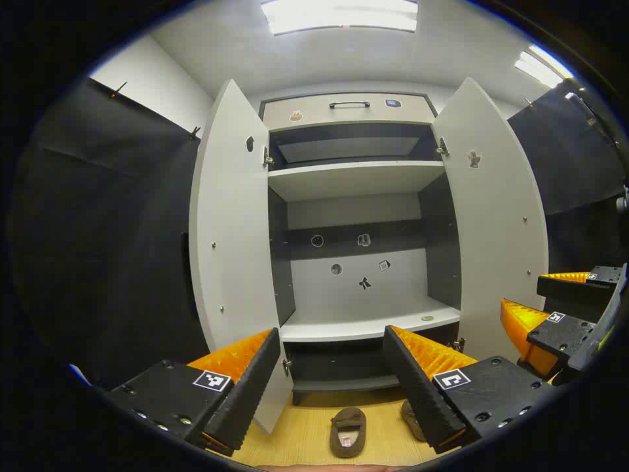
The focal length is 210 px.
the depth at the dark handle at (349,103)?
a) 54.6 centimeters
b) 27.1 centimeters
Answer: a
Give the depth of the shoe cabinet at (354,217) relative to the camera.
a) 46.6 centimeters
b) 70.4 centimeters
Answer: b
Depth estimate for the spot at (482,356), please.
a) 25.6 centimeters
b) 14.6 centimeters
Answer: a
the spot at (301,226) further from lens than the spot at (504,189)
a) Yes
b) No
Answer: a
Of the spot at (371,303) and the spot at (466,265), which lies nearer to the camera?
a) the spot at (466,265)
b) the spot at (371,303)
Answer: a
